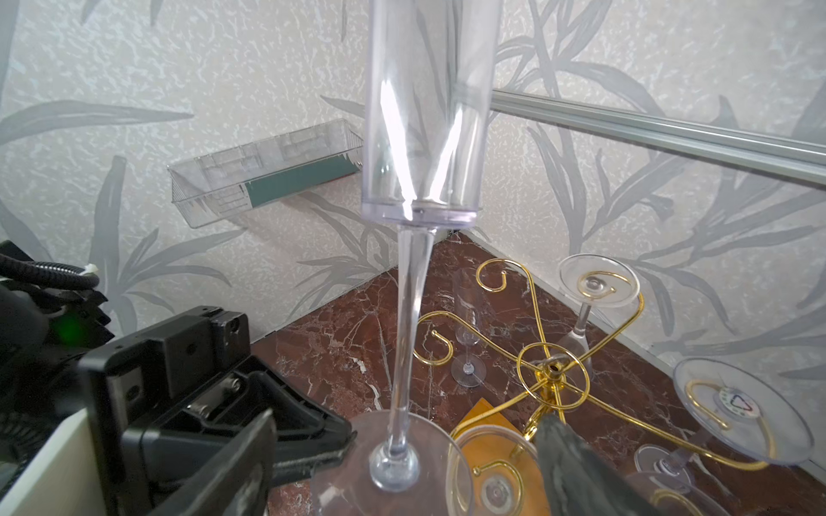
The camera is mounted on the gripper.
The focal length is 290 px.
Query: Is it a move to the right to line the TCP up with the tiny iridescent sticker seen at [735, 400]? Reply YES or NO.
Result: YES
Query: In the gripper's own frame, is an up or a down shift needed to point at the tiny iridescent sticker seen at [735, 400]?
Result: down
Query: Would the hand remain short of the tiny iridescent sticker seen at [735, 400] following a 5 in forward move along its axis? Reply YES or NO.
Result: NO
